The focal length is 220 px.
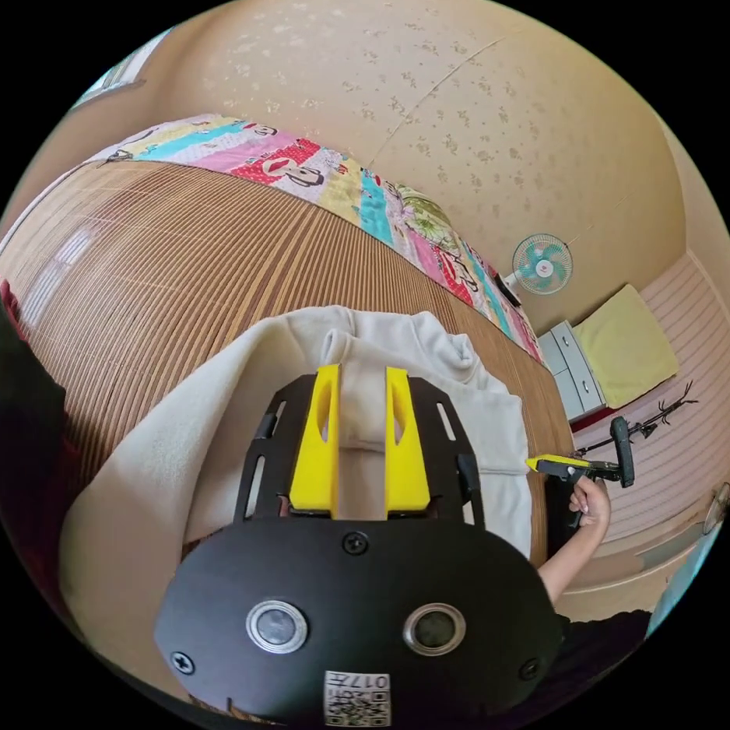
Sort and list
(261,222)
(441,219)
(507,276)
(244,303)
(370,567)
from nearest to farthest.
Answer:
(370,567)
(244,303)
(261,222)
(441,219)
(507,276)

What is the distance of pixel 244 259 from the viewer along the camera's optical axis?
274 mm

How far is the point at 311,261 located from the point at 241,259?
121 millimetres

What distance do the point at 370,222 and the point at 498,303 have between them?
2.747 feet

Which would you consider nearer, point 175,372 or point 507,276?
point 175,372

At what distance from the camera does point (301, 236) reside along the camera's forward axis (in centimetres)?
36.9

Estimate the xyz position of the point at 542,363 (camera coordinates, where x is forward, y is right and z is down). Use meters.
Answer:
(1.078, 1.073, -0.019)

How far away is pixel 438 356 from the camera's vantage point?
36.8cm

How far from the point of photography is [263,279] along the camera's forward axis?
0.915 feet

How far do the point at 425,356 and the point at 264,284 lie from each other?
0.877 ft

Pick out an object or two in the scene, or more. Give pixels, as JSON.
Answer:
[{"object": "shirt", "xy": [464, 404]}]

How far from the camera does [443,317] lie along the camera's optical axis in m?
0.553

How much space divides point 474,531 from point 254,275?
34.2 centimetres

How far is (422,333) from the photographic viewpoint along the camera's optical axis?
1.205 feet

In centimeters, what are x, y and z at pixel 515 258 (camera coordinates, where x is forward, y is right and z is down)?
(119.4, 102.6, -73.2)

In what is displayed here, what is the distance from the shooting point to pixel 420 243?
0.806 m

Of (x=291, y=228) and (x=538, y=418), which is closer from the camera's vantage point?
(x=291, y=228)

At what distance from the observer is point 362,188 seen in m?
0.745
